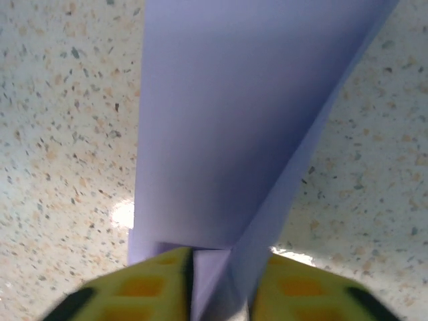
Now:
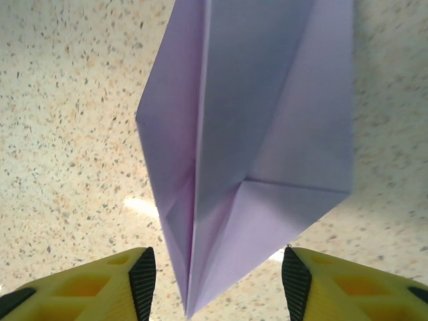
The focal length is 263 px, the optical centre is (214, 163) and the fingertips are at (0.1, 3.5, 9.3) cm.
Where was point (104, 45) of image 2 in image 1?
[68, 132]
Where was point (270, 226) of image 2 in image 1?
out of view
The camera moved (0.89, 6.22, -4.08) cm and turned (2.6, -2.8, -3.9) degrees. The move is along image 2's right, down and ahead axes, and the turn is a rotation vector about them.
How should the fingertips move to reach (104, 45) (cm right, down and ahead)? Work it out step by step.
Match in image 1: (68, 132)
Lens distortion: small
Corrected for the turn = (68, 132) rotated by (-2.6, 2.8, 3.9) degrees = (87, 136)
Disparity in y = 136 - 45 = 91 px
Pixels from centre = 136 - 163 = -27 px
Depth = (focal length × move down - pixels from centre × move ahead) / disparity = (263 × 6.22 - (-27) × (-4.08)) / 91 = (1635.86 - 110.16) / 91 = 1525.7 / 91 = 16.8 cm
Right of the camera = (x - centre x) × depth / focal length = (104 - 214) × 16.8 / 263 = -7.0 cm
Down from the camera = (y - centre y) × depth / focal length = (45 - 163) × 16.8 / 263 = -7.5 cm
From the fingertips = (right, down, depth) - fingertips = (-7.0, -7.5, 16.8) - (0.1, 3.5, 9.3) = (-7.1, -11.0, 7.5) cm
Between the fingers? no
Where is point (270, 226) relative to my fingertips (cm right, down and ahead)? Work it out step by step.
Match in image 1: out of view, so can't triangulate
Depth by eye ≈ 13.9 cm
Right of the camera = (x - centre x) × depth / focal length = (270 - 214) × 13.9 / 263 = 3.0 cm
Down from the camera = (y - centre y) × depth / focal length = (226 - 163) × 13.9 / 263 = 3.3 cm
From the fingertips = (right, down, depth) - fingertips = (3.0, 3.3, 13.9) - (0.1, 3.5, 9.3) = (2.9, -0.2, 4.6) cm
Between the fingers? no
